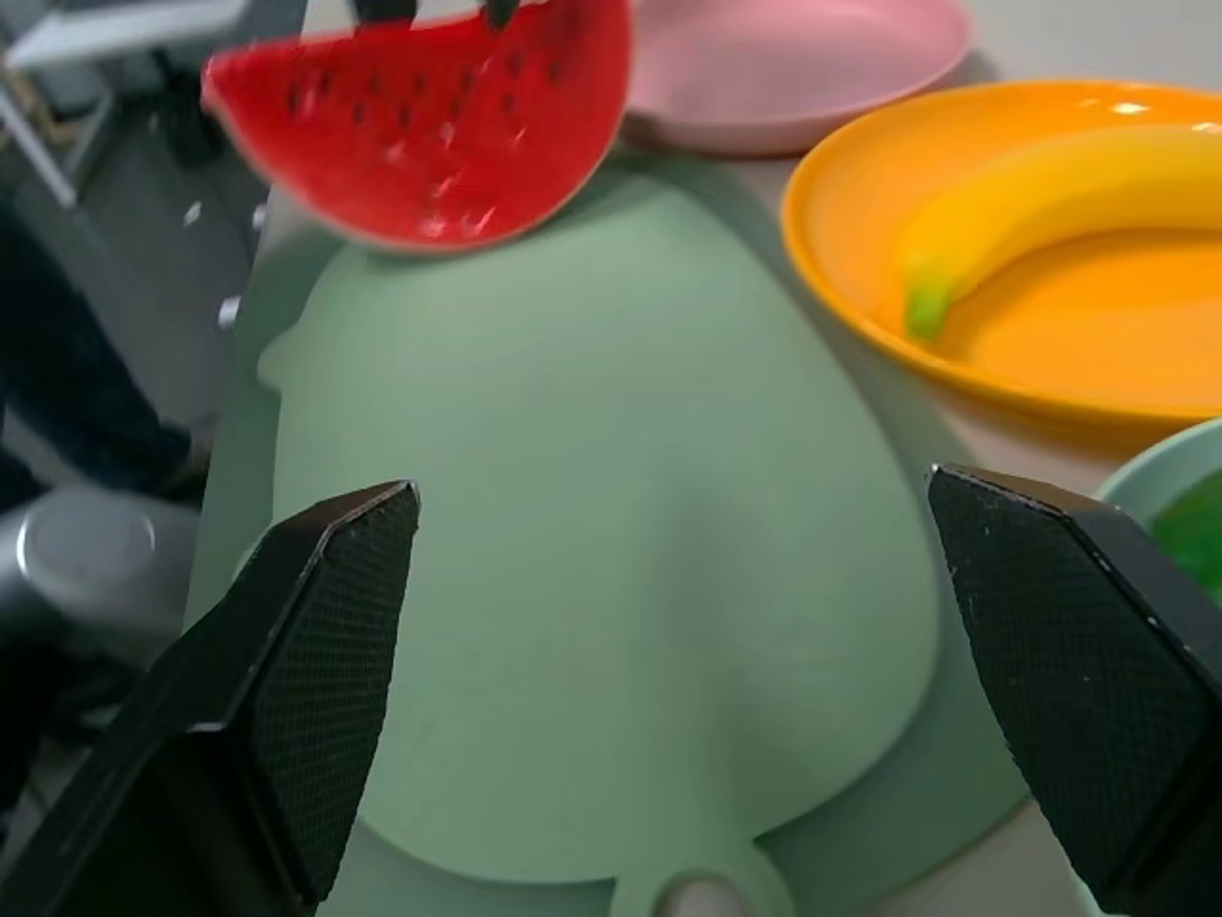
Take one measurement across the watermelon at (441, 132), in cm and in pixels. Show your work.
Actual size ~ 14.1 cm
Edge pixels: (248, 161), (624, 106)
Size in the image = sqrt((624 - 248)**2 + (161 - 106)**2) = 380 px
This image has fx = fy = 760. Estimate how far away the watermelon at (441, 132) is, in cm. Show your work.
Depth = focal length * actual size / size in the image = 760 * 14.1 / 380 = 28.2 cm
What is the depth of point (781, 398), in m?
0.227
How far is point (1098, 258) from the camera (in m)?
0.252
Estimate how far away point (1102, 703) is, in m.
0.066
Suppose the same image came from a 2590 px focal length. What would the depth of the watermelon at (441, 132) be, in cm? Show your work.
Depth = focal length * actual size / size in the image = 2590 * 14.1 / 380 = 96.1 cm
